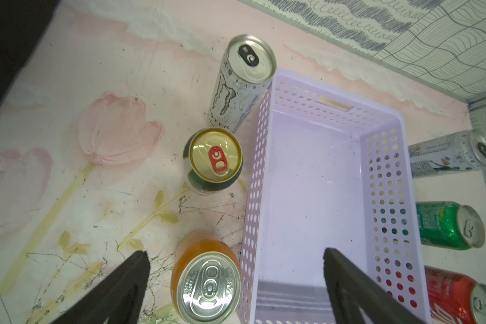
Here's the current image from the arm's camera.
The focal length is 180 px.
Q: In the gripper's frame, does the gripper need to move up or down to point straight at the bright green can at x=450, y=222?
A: Down.
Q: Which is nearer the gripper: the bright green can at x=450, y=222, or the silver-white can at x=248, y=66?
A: The silver-white can.
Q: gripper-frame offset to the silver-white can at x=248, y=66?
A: 1.3 cm right, 8.1 cm up, 14.1 cm forward.
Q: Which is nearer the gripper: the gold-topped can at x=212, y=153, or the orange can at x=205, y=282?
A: The orange can.
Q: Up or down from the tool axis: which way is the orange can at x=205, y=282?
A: Down.
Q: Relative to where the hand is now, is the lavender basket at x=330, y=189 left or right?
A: Right.
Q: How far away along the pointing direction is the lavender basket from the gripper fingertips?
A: 21.9 cm.
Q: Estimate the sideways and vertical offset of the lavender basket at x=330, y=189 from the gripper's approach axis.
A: 17.9 cm right, 12.0 cm down.
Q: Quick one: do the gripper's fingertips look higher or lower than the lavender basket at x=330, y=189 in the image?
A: Lower.
